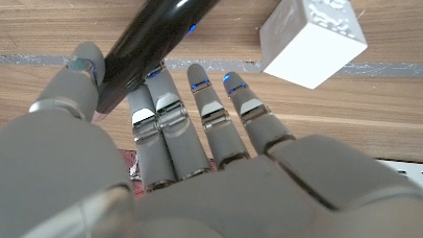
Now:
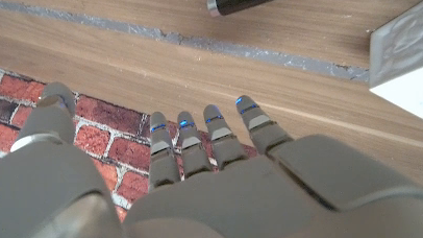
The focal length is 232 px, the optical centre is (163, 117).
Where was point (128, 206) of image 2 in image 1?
out of view
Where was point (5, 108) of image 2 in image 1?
out of view
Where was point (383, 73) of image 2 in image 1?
[271, 55]
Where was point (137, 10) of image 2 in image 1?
[67, 42]
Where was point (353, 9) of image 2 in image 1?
[240, 12]
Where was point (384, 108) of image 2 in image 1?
[293, 92]
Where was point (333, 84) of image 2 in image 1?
[249, 79]
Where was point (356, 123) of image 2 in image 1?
[280, 112]
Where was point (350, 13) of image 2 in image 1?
[239, 15]
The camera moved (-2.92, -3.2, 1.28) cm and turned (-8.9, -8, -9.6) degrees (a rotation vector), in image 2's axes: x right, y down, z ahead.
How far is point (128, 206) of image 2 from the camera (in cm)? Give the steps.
Same point in image 1: out of view, so can't triangulate
Depth by eye: about 48.8 cm
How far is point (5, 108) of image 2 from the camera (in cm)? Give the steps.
Same point in image 1: out of view, so can't triangulate
Depth by eye: about 64.4 cm
